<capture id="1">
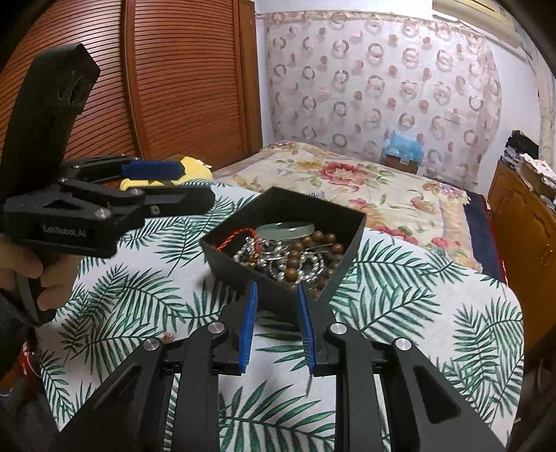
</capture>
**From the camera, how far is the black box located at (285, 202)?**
27.2cm

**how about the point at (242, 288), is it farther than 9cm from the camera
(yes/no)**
yes

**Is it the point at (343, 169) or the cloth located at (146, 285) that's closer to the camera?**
the cloth located at (146, 285)

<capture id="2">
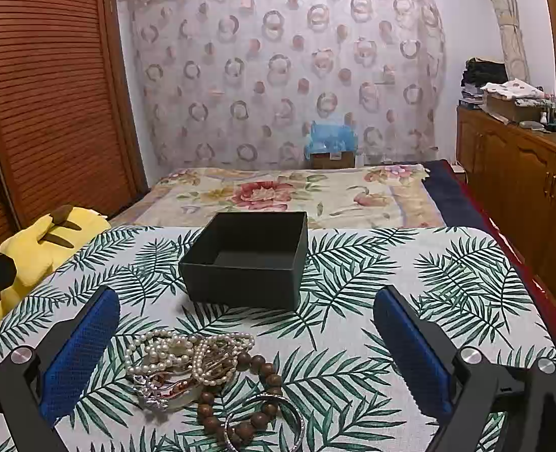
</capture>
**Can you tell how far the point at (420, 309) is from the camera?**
30.3cm

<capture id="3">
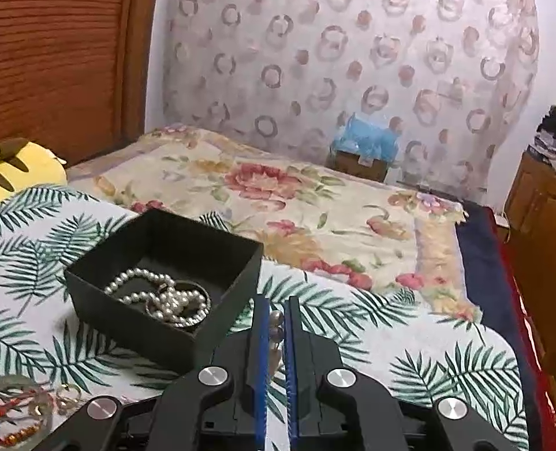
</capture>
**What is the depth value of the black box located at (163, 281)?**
31.7cm

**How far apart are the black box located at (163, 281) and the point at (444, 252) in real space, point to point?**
95.7cm

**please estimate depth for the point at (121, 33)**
113.8cm

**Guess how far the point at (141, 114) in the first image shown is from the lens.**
65.5cm

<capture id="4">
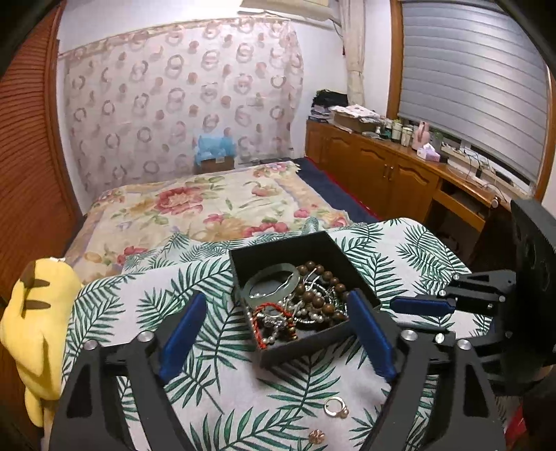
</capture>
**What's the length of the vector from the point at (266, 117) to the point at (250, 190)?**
116.4cm

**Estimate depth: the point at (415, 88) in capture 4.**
119.8cm

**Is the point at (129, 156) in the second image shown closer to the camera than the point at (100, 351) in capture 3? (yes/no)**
no

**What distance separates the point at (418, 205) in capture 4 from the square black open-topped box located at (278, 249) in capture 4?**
127.9cm

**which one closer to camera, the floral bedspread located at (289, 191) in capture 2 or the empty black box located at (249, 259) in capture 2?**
the empty black box

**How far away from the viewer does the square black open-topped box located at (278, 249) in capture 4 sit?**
26.1cm

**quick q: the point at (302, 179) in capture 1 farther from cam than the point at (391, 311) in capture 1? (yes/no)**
yes

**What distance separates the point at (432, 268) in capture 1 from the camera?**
21.4cm

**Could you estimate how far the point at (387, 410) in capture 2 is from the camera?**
20.9cm

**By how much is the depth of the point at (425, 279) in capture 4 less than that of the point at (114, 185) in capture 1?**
41.6cm

